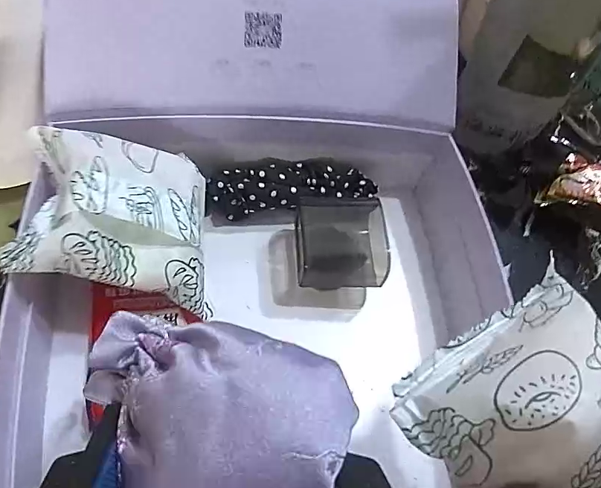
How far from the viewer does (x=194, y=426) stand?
3.48 inches

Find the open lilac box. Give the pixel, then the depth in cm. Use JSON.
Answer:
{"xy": [465, 213], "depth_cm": 26.0}

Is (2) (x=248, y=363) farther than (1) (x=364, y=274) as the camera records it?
No

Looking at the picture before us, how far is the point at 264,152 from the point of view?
270 millimetres

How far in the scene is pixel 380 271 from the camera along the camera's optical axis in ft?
0.822

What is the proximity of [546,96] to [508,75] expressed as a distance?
0.162 feet

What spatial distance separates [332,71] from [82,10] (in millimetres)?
145

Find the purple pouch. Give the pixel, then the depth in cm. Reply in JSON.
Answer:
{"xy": [230, 451], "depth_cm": 8.6}

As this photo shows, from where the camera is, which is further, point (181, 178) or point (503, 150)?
point (503, 150)

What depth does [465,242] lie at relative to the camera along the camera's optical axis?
256mm

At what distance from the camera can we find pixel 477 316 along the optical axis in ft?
0.789

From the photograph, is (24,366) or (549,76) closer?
(24,366)

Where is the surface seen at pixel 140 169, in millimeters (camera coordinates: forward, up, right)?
(209, 37, -76)

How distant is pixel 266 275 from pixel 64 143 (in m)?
0.135

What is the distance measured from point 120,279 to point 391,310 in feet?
0.519

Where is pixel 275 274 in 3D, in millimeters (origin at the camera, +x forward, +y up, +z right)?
(269, -18, -15)

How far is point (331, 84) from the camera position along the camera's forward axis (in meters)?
0.255

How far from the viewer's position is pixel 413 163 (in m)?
0.291

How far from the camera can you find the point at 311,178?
10.98 inches
